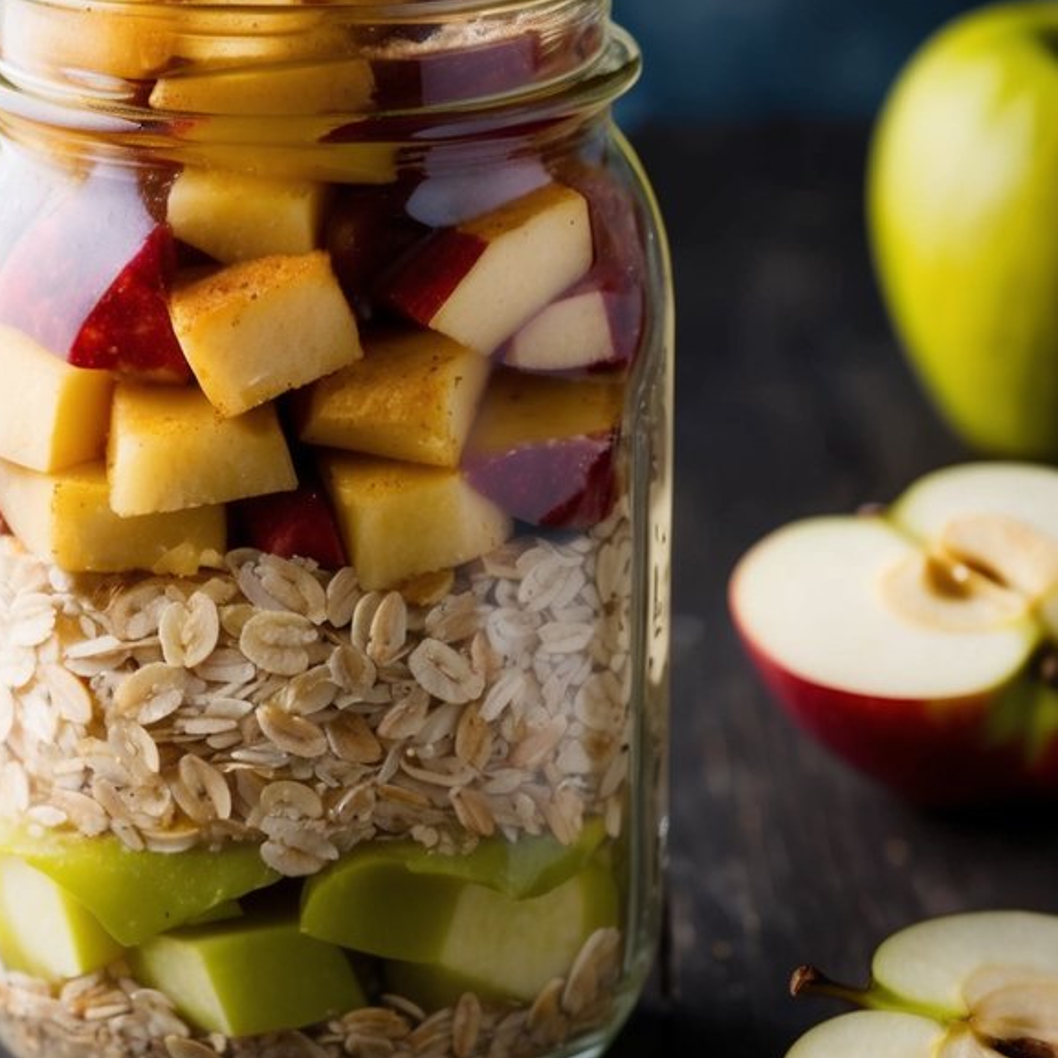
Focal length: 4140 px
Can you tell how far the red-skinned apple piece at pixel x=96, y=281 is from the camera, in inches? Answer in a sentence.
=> Measured from the camera, the red-skinned apple piece at pixel x=96, y=281 is 20.8 in away.
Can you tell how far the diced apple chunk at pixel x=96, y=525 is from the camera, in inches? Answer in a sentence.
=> Measured from the camera, the diced apple chunk at pixel x=96, y=525 is 20.7 in away.
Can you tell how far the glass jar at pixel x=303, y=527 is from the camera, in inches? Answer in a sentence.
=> Measured from the camera, the glass jar at pixel x=303, y=527 is 20.6 in away.
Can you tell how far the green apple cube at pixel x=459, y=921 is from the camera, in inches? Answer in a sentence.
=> Measured from the camera, the green apple cube at pixel x=459, y=921 is 21.3 in away.
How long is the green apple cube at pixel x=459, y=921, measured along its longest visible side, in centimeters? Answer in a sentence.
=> The estimate for the length of the green apple cube at pixel x=459, y=921 is 4.1 cm.
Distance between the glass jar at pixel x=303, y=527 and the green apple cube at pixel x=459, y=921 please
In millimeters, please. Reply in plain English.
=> Straight-line distance, the glass jar at pixel x=303, y=527 to the green apple cube at pixel x=459, y=921: 59 mm.
